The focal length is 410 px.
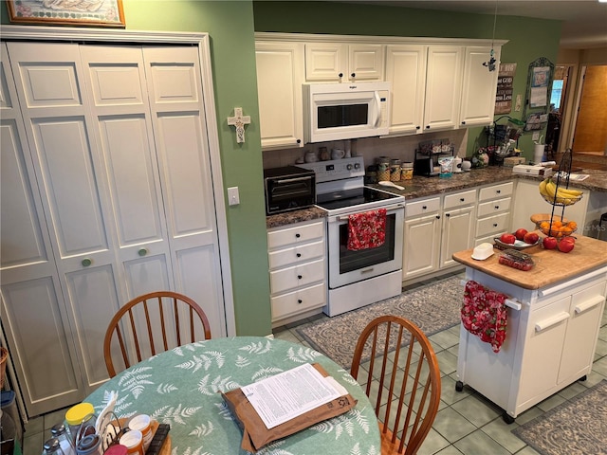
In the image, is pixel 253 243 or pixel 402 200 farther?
pixel 402 200

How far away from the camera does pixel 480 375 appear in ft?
7.75

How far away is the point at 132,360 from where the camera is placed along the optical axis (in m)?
2.56

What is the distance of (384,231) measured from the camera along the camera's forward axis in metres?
3.34

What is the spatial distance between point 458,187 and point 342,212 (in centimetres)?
130

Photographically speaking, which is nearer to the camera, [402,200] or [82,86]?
[82,86]

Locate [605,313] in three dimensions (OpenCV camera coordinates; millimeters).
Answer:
(2455, 698, 3324)

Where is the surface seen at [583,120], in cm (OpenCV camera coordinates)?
(606, -231, 885)

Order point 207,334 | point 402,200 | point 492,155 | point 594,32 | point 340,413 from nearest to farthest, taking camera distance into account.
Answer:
1. point 340,413
2. point 207,334
3. point 402,200
4. point 492,155
5. point 594,32

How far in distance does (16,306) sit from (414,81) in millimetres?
3395

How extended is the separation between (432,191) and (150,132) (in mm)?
2389

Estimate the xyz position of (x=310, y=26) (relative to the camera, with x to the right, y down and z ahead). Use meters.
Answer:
(0.06, -1.64, 3.33)

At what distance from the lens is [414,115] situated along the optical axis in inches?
148

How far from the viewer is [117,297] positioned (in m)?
2.40

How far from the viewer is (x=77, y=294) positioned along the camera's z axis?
2.31 metres

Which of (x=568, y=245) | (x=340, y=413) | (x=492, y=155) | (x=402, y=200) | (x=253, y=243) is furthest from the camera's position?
(x=492, y=155)

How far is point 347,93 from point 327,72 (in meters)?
0.23

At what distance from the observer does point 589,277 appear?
7.14ft

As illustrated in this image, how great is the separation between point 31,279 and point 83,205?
474 millimetres

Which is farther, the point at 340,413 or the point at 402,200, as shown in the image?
the point at 402,200

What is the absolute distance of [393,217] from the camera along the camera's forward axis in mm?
3434

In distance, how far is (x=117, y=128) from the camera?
2191mm

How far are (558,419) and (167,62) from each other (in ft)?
9.48
